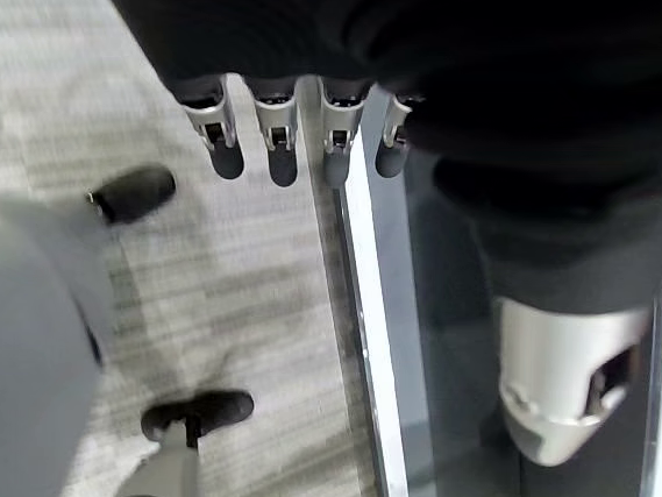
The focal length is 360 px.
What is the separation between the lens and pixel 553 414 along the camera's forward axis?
6.8cm

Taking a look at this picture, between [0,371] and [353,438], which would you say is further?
[353,438]

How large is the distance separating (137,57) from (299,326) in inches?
19.41

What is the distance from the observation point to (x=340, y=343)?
2.353 feet

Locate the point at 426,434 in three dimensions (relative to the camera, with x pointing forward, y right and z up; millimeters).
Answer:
(632, 169, -330)

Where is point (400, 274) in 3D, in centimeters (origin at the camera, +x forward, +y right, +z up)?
(57.4, 11.1, -4.1)

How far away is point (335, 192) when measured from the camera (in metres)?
0.679

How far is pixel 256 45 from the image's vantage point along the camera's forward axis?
2.89 inches

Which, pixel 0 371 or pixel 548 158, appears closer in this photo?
pixel 548 158

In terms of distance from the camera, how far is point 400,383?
59.7 centimetres

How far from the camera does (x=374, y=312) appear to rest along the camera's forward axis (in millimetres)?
630

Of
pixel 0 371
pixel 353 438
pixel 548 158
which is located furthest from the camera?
pixel 353 438

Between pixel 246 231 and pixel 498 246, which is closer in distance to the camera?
pixel 498 246

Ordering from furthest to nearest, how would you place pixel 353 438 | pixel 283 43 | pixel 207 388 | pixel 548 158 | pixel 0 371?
pixel 353 438
pixel 207 388
pixel 0 371
pixel 283 43
pixel 548 158

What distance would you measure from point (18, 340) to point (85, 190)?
0.449 metres

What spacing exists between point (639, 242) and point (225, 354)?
646mm

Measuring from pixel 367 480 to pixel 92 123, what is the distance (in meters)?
0.837

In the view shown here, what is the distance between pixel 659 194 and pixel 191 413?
67.8cm

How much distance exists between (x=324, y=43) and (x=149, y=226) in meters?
0.568

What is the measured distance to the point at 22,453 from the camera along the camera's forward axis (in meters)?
0.149

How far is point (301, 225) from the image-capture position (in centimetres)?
65.9

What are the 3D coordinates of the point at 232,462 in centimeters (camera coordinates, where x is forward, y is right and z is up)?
(64.7, -17.9, -38.8)

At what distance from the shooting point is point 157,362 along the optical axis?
58.6 cm
